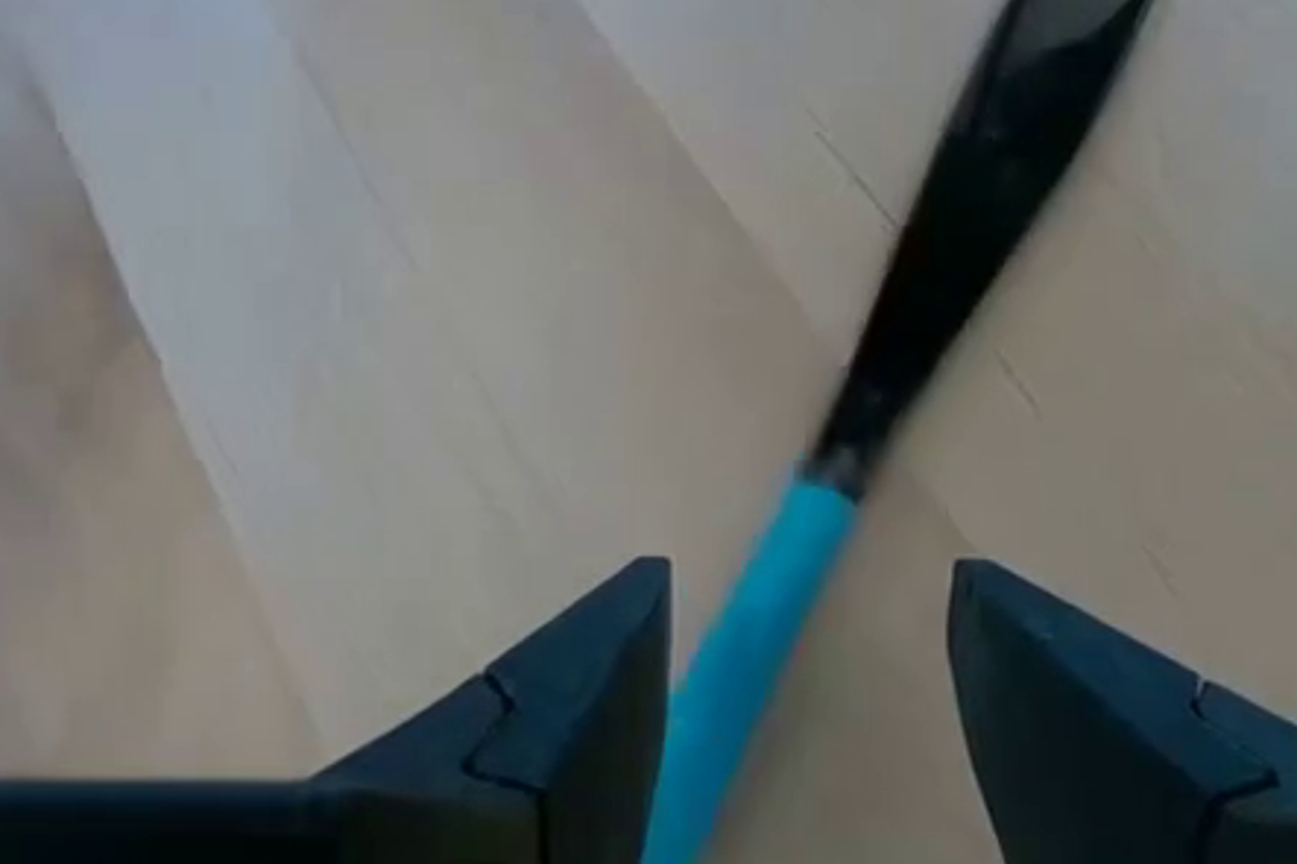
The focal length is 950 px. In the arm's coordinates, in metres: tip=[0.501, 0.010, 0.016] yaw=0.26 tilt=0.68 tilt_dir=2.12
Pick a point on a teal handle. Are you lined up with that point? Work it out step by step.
Teal handle: pixel (721, 701)
Spot straight below the gripper: (828, 616)
Offset right in the image ≈ -0.014 m
Offset up in the image ≈ -0.012 m
Image right, in the arm's axes = (cos(yaw), sin(yaw)) = (cos(0.26), sin(0.26)) = (0.966, 0.257)
Image up, in the arm's axes = (-sin(yaw), cos(yaw)) = (-0.257, 0.966)
Move = offset right × image right + offset up × image up = -0.014 × (0.966, 0.257) + (-0.012) × (-0.257, 0.966) = (-0.010, -0.015) m
Target = tip + move = (0.501, 0.010) + (-0.010, -0.015) = (0.491, -0.005) m
Distance to move = √((-0.010)² + (-0.015)²) = 0.018 m
Lined up (within 0.02 m)? 0.018 < 0.02, so yes
